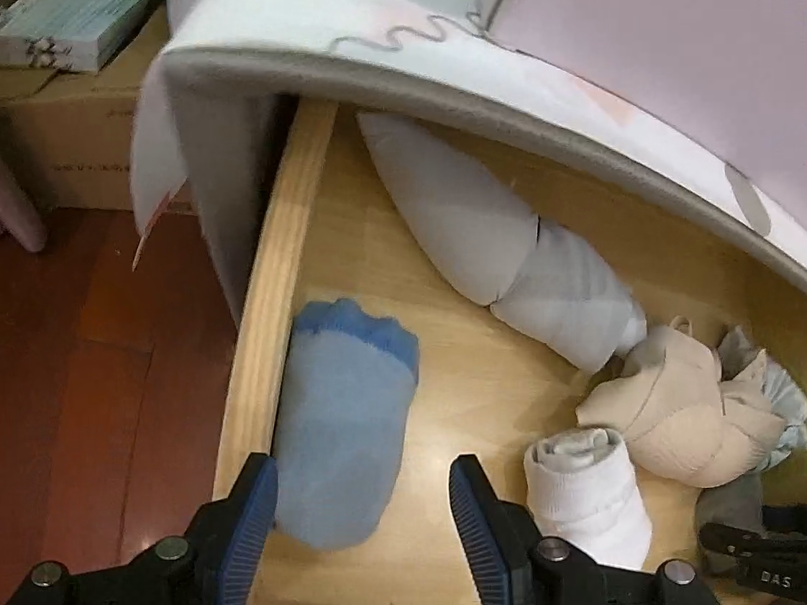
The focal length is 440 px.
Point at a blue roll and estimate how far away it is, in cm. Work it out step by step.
Pixel: (347, 424)
Opposite edges: (320, 551), (363, 310)
Size in the image = sqrt((363 - 320)^2 + (551 - 310)^2) = 245 px
Physical size: about 9.8 cm
Depth = focal length * physical size / size in the image = 440 * 9.8 / 245 = 17.6 cm
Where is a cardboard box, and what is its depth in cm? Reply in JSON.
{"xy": [74, 143], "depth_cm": 38.7}
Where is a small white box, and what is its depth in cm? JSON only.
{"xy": [66, 24], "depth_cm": 30.4}
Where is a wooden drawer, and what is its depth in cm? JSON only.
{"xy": [261, 308], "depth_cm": 14.1}
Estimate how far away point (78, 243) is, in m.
0.52
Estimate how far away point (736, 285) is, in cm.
29.3
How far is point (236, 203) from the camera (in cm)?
16.9
